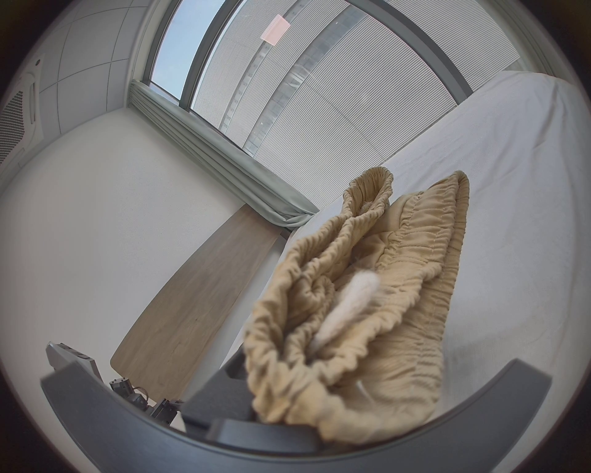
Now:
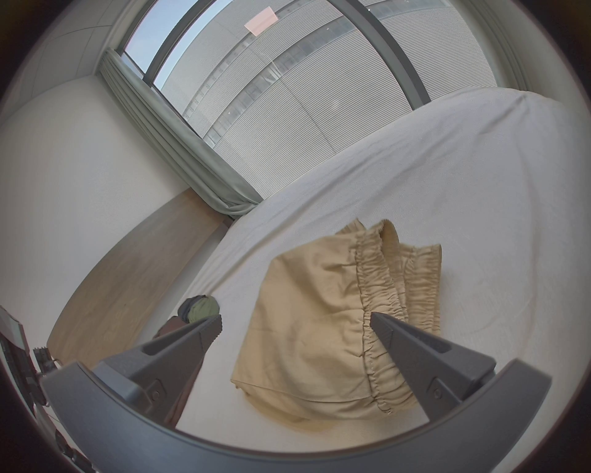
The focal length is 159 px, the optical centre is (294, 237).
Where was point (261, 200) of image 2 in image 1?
[317, 210]
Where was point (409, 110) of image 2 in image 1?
[452, 103]
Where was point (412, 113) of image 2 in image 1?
[459, 108]
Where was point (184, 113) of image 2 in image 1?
[228, 133]
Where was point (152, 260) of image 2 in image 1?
[220, 276]
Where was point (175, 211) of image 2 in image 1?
[235, 228]
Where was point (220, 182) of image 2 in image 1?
[275, 196]
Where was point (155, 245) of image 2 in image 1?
[221, 262]
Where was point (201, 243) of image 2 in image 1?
[263, 256]
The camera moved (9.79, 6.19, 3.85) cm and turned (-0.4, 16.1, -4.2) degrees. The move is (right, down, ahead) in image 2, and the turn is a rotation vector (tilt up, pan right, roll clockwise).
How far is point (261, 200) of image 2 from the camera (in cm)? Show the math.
In image 1: (317, 210)
Lens distortion: small
Without the rotation = (317, 210) rotated by (0.4, -16.1, 4.2) degrees = (274, 209)
Shift in x = 274 − 261 = 13 px
Pixels from centre = 274 − 294 = -20 px
Depth = (focal length × move right − pixels from centre × move ahead) / shift = (159 × 9.79 − (-20) × 3.85) / 13 = (1556.61 − (-77)) / 13 = 1633.61 / 13 = 125.7 cm
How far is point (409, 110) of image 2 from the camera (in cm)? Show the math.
In image 1: (452, 103)
Lens distortion: too large to triangulate
Depth ≈ 70.4 cm
